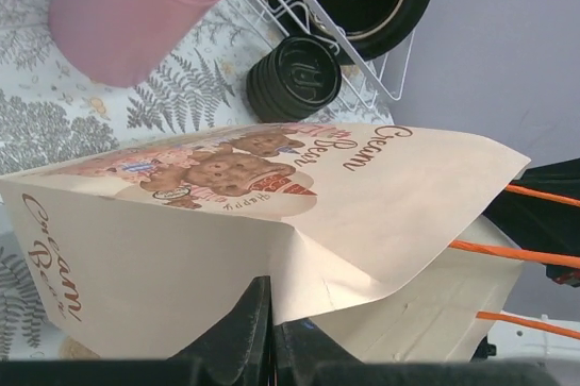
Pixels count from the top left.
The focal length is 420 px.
How far must I push the gripper forward so the fingertips line up with the lidless black cup located at <296, 80>? Reply in plain English.

Approx. 37.7 cm.

If I wanted my jaws lined up with the lidless black cup located at <296, 80>, how far would I slide sideways? Reply in plain English.

That's 2.4 cm to the right.

